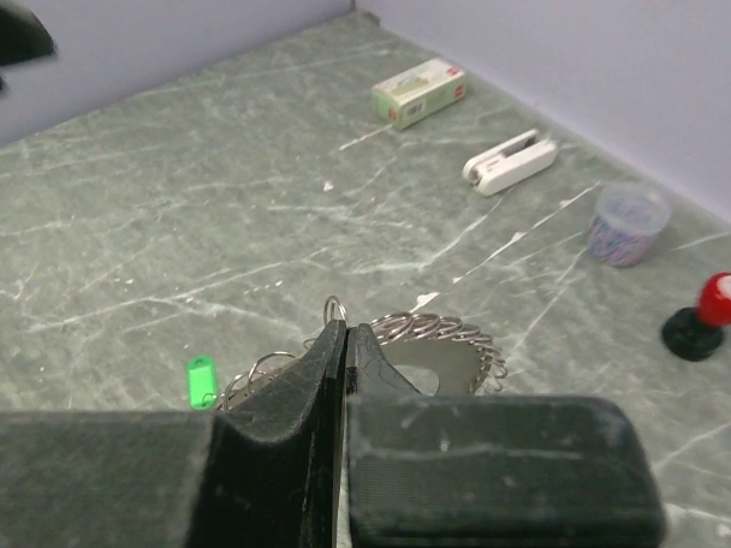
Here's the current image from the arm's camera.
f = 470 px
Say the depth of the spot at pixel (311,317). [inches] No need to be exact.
Approx. 16 in
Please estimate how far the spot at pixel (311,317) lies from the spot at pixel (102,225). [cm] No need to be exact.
Approx. 26 cm
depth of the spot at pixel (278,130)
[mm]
Approx. 585 mm
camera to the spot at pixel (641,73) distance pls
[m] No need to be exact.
Approx. 0.48 m
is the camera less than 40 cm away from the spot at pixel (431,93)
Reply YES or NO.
NO
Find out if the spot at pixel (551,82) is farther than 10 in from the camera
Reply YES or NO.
YES
